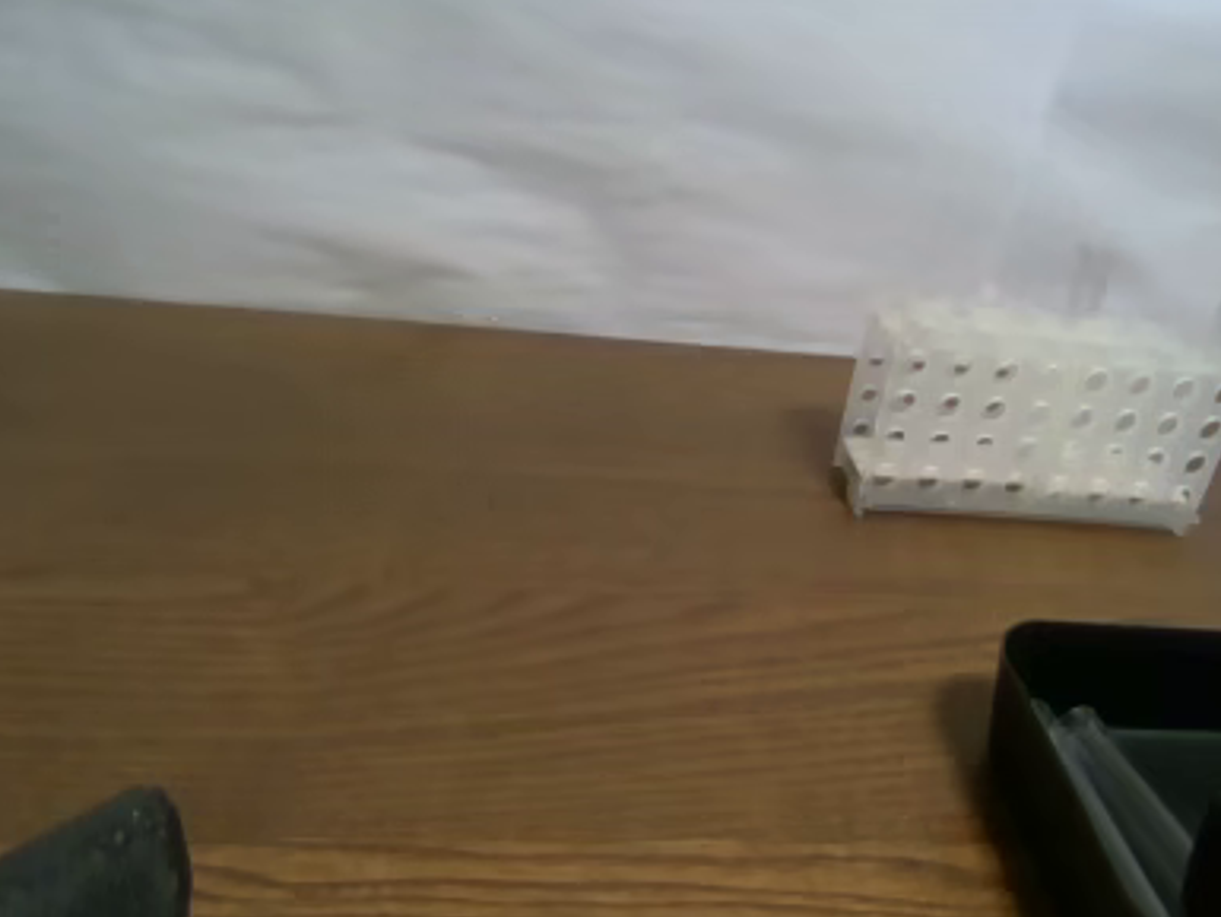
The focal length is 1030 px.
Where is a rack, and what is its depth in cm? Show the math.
Position in the image: (1044, 420)
Endpoints: (1040, 517), (1053, 314)
Size in the image = sqrt((1053 - 1040)^2 + (517 - 314)^2) = 203 px
Physical size: about 9.9 cm
Distance from the camera = focal length * physical size / size in the image = 1030 * 9.9 / 203 = 50.2 cm
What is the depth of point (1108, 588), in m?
0.468
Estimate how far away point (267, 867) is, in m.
0.286
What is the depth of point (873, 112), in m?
0.580
